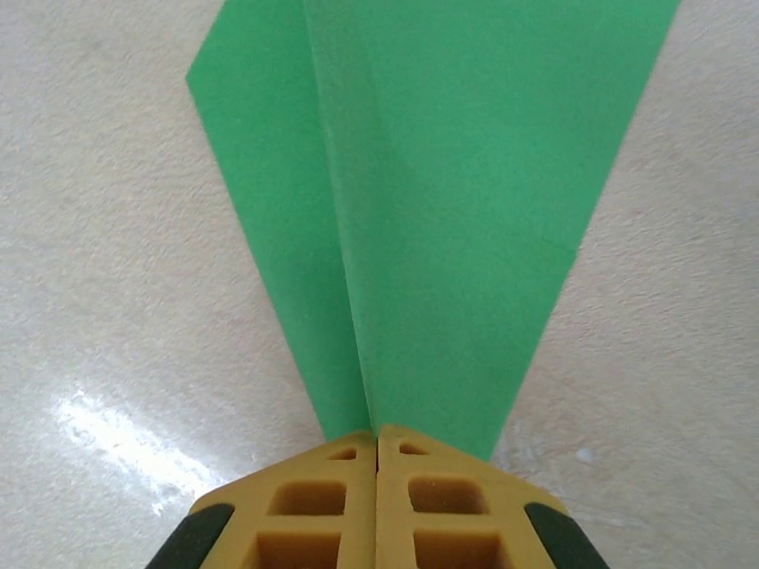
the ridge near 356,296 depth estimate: 106 mm
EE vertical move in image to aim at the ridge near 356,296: Up
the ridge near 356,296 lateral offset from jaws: Left: 6 mm
